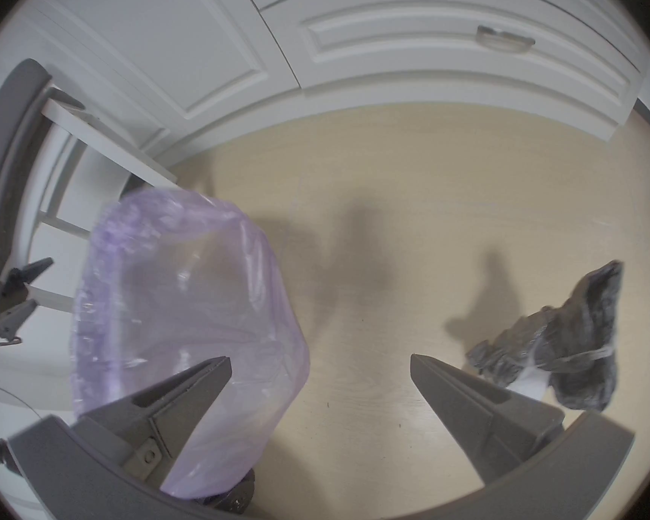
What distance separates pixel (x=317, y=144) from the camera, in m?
0.381 metres.
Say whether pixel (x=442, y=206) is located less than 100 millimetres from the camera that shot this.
No.
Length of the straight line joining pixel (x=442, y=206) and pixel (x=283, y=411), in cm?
39.1 centimetres.
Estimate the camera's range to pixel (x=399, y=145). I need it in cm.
31.6 centimetres.
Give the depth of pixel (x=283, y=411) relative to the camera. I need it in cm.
24.8 centimetres.
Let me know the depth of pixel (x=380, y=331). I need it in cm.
24.7 centimetres.
